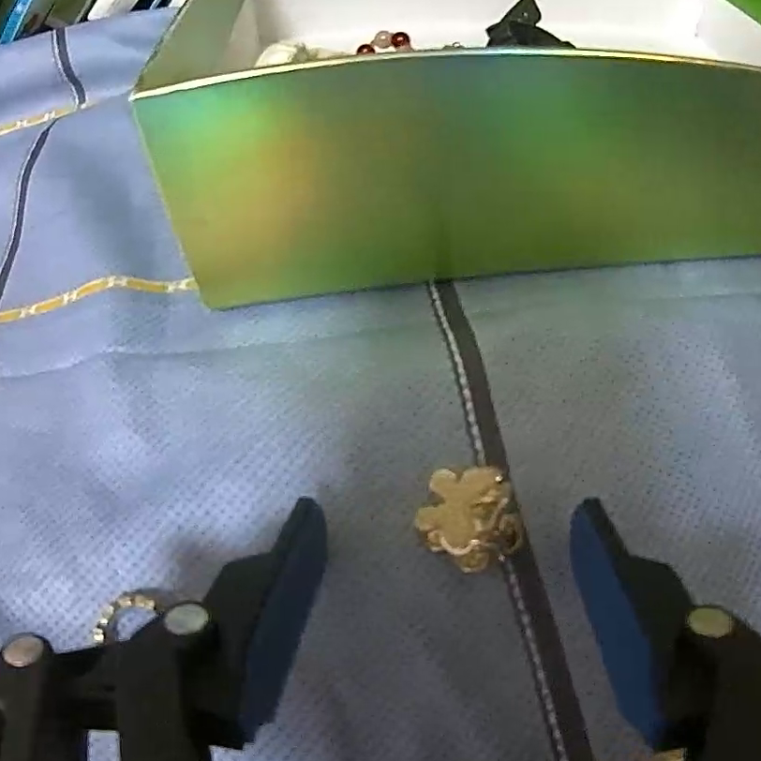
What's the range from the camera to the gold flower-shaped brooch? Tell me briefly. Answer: I'd say 12.1 centimetres.
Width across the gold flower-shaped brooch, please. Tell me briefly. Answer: Best guess: 2.4 centimetres.
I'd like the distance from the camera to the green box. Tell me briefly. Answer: It's 14.0 centimetres away.
